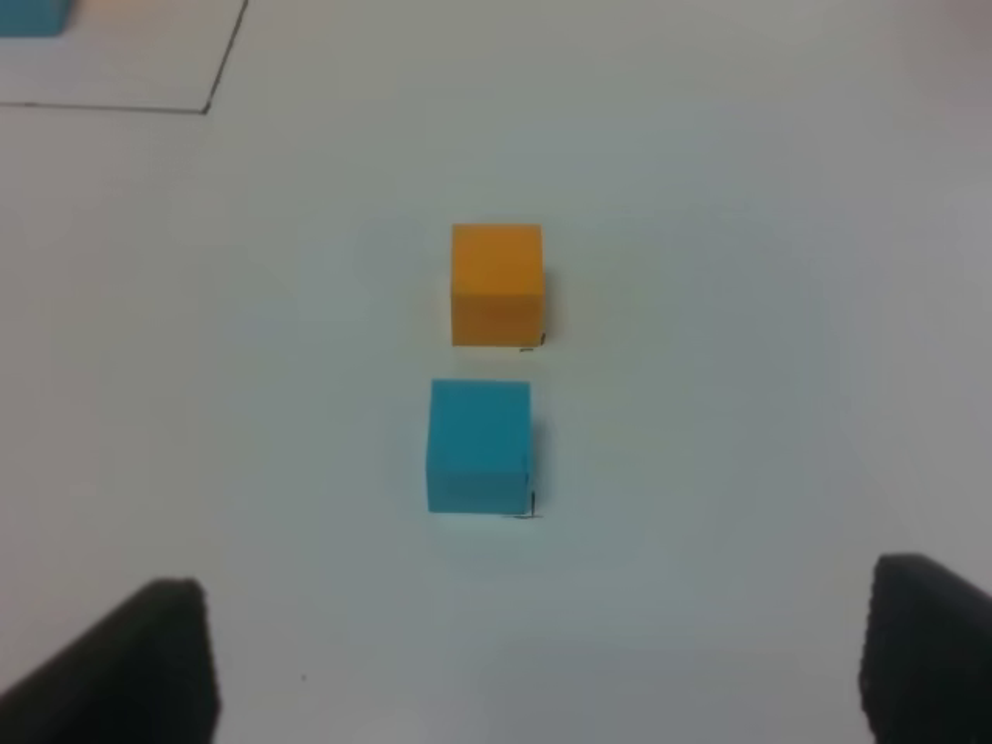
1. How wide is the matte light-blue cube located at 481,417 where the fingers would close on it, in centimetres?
Probably around 4 centimetres.
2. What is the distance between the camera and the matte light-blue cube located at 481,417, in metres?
It's about 0.37 metres away.
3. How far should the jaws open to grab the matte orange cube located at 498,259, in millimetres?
Best guess: 39 millimetres.
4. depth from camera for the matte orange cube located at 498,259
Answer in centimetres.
Approximately 42 centimetres.
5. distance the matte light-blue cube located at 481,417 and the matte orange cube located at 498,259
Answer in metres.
0.08 metres or so.
